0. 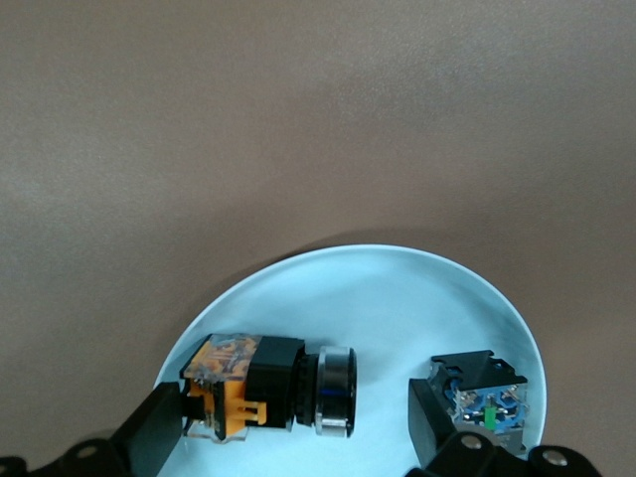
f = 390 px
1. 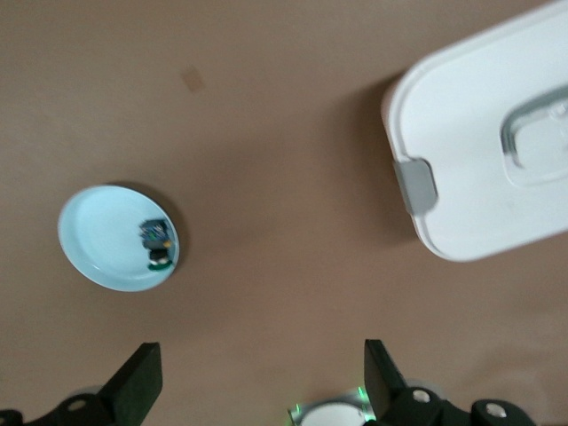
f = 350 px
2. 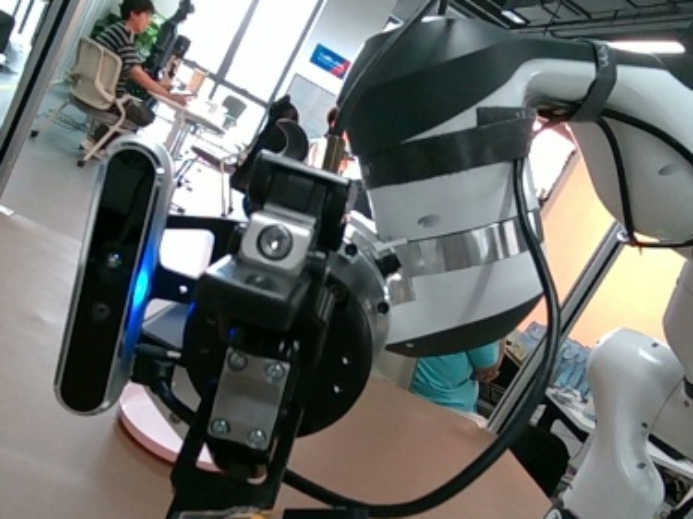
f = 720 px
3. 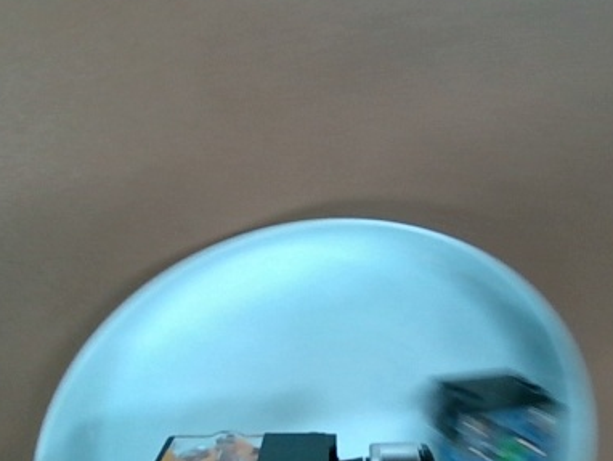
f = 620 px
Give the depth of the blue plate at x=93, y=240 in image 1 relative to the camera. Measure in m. Looks like 0.556 m.
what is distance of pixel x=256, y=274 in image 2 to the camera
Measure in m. Its depth is about 0.267 m.
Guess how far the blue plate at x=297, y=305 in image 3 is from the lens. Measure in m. I'd say 0.202 m.
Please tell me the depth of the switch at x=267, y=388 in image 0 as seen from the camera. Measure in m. Around 0.145 m.
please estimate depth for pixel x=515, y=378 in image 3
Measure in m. It's about 0.215 m away.
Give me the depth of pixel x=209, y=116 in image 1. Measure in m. I'd estimate 0.487 m.
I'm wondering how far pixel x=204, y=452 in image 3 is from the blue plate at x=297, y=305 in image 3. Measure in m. Close to 0.065 m.
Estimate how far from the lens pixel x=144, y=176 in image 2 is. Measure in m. Roughly 0.276 m from the viewpoint.
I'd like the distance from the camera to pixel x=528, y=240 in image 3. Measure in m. I'd estimate 0.214 m.
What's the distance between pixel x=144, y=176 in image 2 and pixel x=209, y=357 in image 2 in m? roughly 0.076 m
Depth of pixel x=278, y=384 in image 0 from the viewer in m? 0.145 m.
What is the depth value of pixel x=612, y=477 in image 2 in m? It's roughly 0.882 m from the lens.
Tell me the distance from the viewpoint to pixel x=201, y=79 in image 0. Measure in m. Somewhere near 0.149 m.
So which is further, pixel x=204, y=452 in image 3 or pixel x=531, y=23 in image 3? I'd go with pixel x=531, y=23 in image 3.
